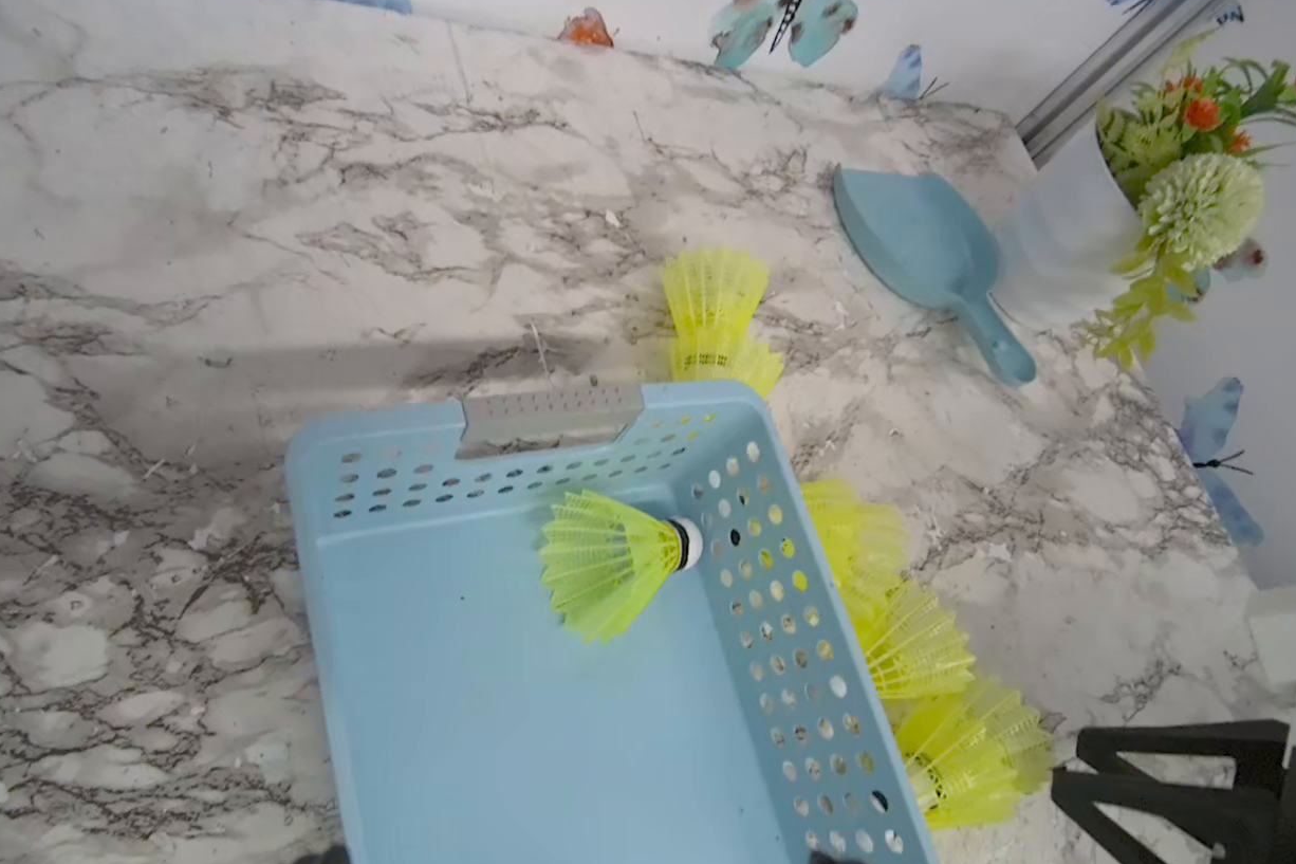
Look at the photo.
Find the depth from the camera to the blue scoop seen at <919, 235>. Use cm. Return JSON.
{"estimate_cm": 56.8}

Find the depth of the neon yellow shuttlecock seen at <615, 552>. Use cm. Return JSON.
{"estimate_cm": 31.8}

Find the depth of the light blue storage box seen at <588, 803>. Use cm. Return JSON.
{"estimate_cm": 31.3}

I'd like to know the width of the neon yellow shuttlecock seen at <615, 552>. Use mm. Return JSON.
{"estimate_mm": 60}

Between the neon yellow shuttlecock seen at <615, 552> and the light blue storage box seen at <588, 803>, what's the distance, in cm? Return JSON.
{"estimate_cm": 10.3}

